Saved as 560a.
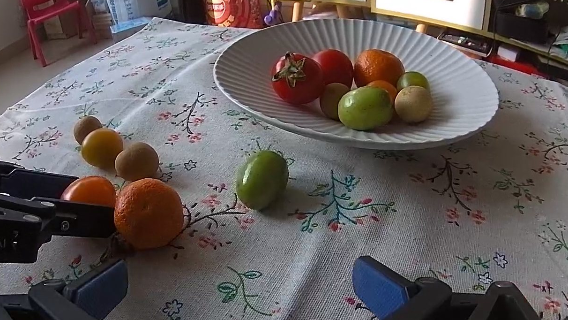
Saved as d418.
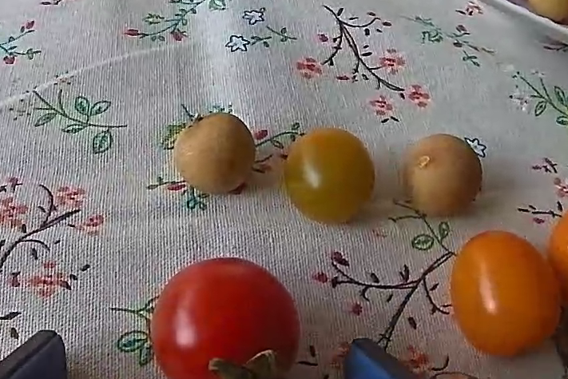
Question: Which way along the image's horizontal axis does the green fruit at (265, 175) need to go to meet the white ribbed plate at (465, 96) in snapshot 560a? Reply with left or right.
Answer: Right.

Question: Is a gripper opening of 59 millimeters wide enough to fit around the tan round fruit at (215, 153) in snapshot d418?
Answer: Yes.

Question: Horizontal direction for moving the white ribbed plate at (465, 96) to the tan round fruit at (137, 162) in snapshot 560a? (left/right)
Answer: Left.

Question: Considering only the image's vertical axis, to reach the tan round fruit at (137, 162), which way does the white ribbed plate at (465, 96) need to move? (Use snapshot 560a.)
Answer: Down.

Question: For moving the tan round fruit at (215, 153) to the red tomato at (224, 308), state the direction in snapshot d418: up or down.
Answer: Down.

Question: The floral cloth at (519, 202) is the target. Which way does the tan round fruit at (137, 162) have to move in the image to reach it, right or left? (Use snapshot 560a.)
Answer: Right.

